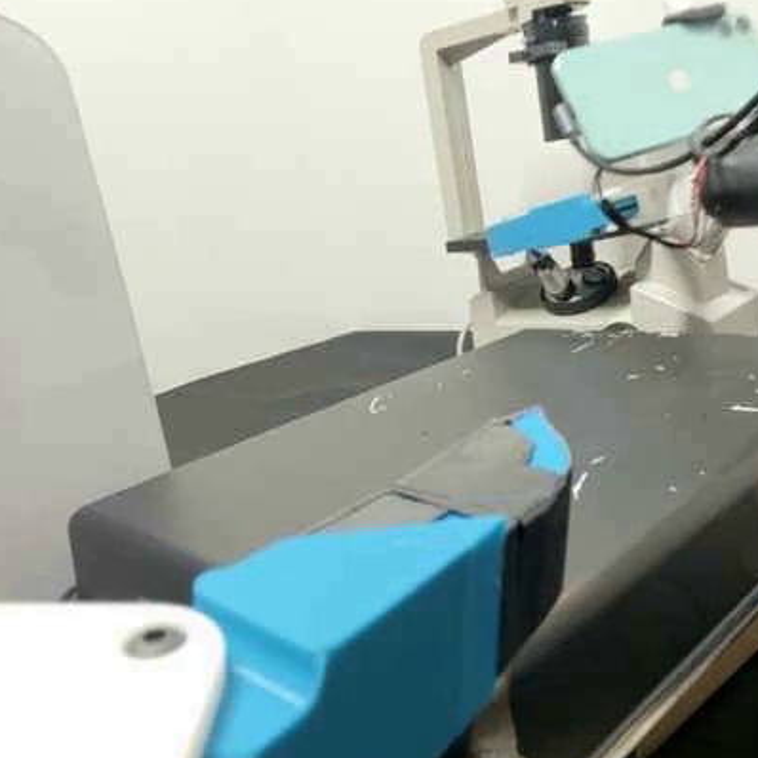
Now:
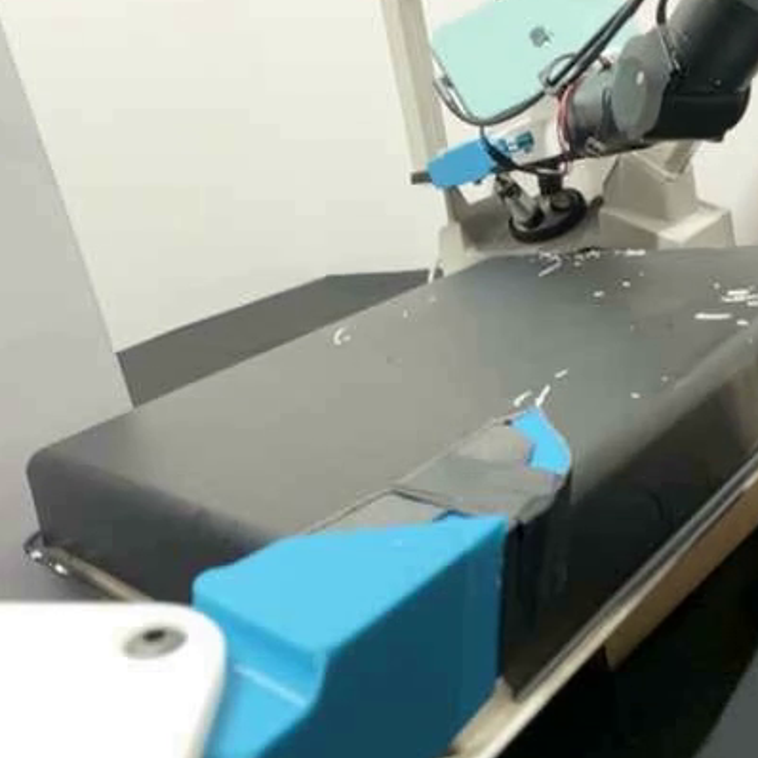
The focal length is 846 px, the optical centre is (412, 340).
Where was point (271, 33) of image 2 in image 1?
[313, 96]
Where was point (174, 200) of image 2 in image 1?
[210, 253]
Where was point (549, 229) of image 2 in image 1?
[580, 302]
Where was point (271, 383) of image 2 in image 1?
[307, 451]
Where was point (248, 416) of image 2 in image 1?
[285, 484]
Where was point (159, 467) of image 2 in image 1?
[198, 533]
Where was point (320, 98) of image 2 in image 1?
[358, 160]
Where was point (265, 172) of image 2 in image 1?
[300, 228]
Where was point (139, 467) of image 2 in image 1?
[179, 532]
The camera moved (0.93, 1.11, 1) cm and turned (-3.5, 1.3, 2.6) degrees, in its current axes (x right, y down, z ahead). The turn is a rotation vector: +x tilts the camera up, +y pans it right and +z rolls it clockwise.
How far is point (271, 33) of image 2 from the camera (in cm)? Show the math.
Match in image 1: (313, 96)
Lens distortion: small
With the camera's turn undone = (313, 96) rotated by (3.5, -1.3, -2.6) degrees = (279, 43)
Disparity in y = 43 - 33 = 10 px
Pixels from centre = 43 - 340 = -297 px
Depth = (focal length * move down - pixels from centre * move ahead) / disparity = (846 * 1.11 - (-297) * 1) / 10 = (939.06 - (-297)) / 10 = 1236.06 / 10 = 123.6 cm
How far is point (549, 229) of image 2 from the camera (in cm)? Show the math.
Match in image 1: (580, 302)
Lens distortion: small
With the camera's turn undone = (580, 302) rotated by (3.5, -1.3, -2.6) degrees = (558, 243)
Disparity in y = 243 - 229 = 14 px
Pixels from centre = 243 - 340 = -97 px
Depth = (focal length * move down - pixels from centre * move ahead) / disparity = (846 * 1.11 - (-97) * 1) / 14 = (939.06 - (-97)) / 14 = 1036.06 / 14 = 74.0 cm
